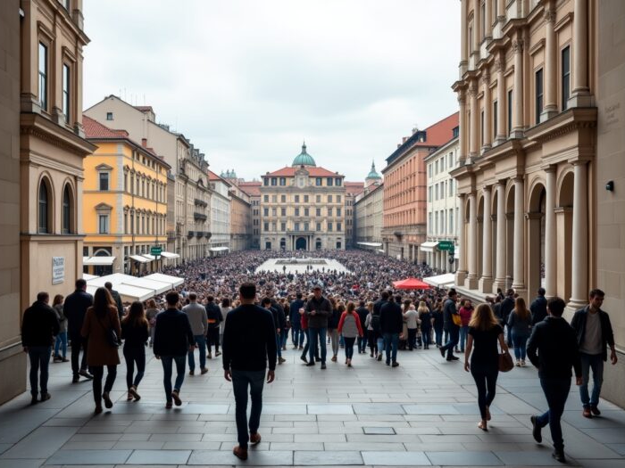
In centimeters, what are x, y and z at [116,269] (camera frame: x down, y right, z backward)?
(251, -1376, -4161)

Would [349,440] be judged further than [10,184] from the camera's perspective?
No

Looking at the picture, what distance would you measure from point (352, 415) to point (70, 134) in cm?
1170

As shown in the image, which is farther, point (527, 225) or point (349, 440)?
point (527, 225)

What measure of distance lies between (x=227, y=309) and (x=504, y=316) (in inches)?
280

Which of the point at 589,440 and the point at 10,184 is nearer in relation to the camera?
the point at 589,440

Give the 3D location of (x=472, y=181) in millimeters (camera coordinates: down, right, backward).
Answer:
(-2180, 6631, -24759)

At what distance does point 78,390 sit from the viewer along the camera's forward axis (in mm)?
9833

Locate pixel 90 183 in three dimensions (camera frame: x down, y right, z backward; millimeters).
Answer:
(-3574, -15585, -41614)

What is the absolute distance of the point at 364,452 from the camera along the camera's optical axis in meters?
6.74

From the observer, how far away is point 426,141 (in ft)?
217

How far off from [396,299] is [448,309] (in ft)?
7.32

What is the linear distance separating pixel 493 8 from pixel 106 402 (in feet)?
66.2

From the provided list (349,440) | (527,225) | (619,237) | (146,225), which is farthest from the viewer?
(146,225)

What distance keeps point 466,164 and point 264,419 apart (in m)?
19.1

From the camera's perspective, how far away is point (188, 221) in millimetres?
72593

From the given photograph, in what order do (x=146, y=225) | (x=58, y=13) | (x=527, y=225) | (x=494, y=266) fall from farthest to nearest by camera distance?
(x=146, y=225), (x=494, y=266), (x=527, y=225), (x=58, y=13)

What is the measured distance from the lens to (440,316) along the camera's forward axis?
16.9 m

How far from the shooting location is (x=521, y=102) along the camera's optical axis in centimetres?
1923

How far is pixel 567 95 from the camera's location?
51.9 feet

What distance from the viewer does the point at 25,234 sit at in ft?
46.4

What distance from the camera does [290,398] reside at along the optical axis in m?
9.47

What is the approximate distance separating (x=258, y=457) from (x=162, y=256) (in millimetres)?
41234
